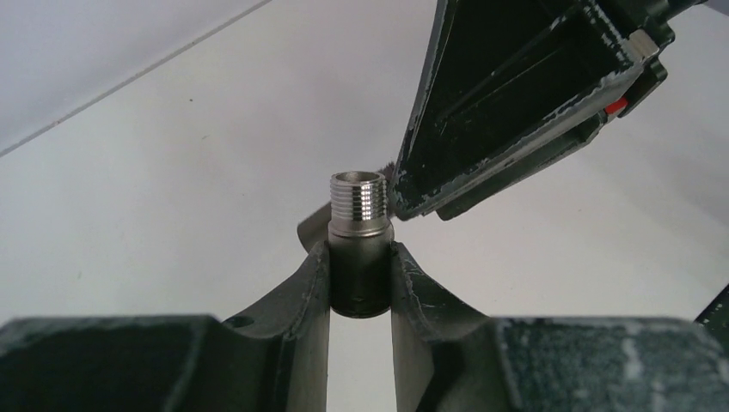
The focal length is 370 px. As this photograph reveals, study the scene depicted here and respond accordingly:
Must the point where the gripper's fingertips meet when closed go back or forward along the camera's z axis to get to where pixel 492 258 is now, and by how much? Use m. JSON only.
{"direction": "forward", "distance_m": 0.240}

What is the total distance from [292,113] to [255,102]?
0.061m

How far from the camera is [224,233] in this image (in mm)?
436

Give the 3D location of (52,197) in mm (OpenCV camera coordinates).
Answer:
(-419, -13, 488)

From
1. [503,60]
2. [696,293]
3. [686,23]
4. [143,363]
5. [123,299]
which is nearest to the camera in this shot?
[143,363]

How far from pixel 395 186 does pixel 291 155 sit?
0.361 metres

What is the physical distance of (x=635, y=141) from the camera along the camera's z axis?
431mm

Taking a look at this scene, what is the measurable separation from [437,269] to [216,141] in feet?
1.105

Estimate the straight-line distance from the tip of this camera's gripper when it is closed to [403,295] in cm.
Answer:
5.8

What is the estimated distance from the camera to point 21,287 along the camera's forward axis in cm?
43.4

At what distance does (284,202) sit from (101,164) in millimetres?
278

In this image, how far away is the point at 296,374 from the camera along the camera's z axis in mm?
62

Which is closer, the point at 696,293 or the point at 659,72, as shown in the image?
the point at 659,72

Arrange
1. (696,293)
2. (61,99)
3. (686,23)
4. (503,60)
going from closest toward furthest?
(503,60), (696,293), (686,23), (61,99)

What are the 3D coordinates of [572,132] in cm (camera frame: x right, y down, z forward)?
(10.0, -3.6, 17.9)

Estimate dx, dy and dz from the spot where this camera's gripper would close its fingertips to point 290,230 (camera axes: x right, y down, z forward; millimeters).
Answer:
(-86, 9, 279)

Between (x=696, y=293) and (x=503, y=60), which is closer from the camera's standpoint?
(x=503, y=60)

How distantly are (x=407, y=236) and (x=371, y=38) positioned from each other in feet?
1.064

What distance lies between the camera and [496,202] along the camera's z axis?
0.418 metres

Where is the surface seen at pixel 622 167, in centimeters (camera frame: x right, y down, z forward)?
(29.3, -4.5, 41.9)

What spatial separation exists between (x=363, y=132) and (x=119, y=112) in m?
0.373

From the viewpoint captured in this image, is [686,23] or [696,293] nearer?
[696,293]

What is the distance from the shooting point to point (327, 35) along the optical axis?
56.8cm

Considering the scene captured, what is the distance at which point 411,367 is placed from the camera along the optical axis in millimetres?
72

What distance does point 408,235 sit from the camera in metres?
0.410

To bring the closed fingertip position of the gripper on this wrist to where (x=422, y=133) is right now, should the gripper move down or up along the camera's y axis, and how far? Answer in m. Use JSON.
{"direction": "up", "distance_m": 0.044}

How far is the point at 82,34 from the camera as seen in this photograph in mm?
500
